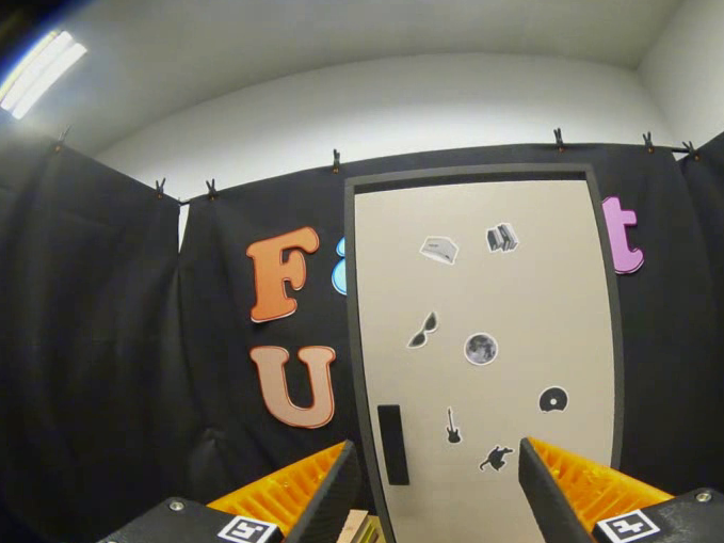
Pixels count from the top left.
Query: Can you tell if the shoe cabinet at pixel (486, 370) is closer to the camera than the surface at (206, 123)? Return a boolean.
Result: True
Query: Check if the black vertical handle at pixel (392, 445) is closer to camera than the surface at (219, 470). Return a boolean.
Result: True
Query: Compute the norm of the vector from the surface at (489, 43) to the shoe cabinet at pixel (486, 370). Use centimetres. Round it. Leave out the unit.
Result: 214
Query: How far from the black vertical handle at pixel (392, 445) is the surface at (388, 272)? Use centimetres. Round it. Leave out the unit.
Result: 26
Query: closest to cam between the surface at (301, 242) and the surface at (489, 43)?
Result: surface at (301, 242)
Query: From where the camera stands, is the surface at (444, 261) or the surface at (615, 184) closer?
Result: surface at (444, 261)
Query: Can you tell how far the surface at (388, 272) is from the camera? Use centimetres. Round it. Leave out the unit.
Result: 46
